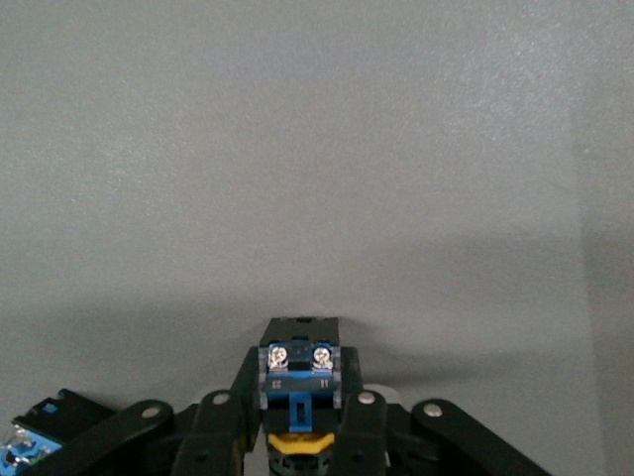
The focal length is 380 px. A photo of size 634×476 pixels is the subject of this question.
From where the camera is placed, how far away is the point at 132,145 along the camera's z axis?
0.169 meters

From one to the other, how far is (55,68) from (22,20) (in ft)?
0.079

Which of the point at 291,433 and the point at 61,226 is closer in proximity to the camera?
the point at 291,433

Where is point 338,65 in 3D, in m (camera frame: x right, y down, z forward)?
(0.008, -0.074, 0.163)

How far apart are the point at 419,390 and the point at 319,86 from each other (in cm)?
14.3

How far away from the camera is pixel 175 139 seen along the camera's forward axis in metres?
0.169

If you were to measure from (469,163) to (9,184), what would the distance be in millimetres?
206

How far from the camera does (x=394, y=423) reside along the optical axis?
111 millimetres

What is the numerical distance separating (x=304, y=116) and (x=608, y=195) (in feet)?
0.445

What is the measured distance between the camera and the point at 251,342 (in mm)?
176

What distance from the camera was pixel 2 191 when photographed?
0.173m

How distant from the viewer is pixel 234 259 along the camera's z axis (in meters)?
0.173

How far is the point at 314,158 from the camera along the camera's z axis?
0.548 ft

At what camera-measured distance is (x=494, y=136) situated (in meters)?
0.163

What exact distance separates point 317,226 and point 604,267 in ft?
0.419

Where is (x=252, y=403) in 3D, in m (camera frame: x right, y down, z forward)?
(-0.023, 0.055, 0.129)

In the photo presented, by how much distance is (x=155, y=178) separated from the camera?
0.559ft

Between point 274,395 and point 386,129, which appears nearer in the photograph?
point 274,395

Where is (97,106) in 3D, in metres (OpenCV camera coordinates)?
(-0.098, -0.059, 0.168)

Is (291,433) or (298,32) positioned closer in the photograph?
(291,433)
